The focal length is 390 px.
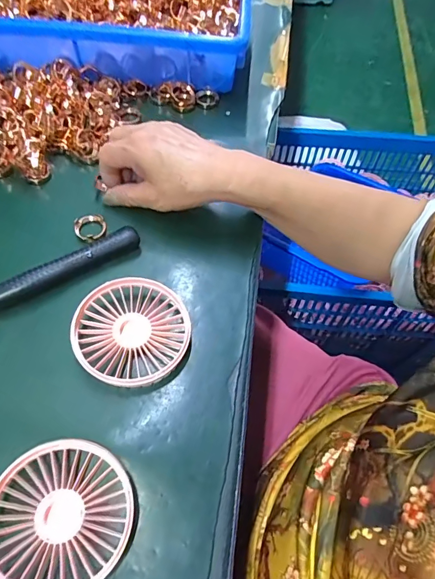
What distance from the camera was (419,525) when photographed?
7.90 inches

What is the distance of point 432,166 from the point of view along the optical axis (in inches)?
40.89

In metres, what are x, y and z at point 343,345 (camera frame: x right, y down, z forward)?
(0.304, 0.142, 0.950)

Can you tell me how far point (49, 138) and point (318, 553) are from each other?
430mm

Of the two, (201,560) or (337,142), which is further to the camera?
(337,142)

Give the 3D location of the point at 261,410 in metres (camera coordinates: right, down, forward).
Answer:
(0.054, 0.153, 0.476)

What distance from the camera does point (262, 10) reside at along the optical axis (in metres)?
0.596

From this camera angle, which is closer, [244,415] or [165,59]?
[244,415]

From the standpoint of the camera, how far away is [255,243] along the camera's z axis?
370 millimetres

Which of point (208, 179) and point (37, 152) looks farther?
point (37, 152)

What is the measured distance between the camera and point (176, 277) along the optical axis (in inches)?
13.45

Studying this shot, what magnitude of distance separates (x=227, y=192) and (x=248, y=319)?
0.106 meters

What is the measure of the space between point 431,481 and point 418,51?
2.168 m

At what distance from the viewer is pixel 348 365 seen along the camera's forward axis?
0.502m

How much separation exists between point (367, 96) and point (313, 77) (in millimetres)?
242

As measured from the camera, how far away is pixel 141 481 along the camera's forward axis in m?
0.254

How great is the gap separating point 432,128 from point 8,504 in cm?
185.4

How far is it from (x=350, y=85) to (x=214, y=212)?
1664 millimetres

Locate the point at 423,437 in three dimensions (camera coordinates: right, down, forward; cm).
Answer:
(12.2, 8.9, 22.9)

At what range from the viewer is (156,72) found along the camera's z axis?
46.3 centimetres

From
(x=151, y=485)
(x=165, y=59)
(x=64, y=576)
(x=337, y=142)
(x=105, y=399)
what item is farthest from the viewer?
(x=337, y=142)

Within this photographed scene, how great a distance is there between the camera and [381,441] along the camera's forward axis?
0.247 m

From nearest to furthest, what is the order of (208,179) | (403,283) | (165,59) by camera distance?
(208,179), (403,283), (165,59)
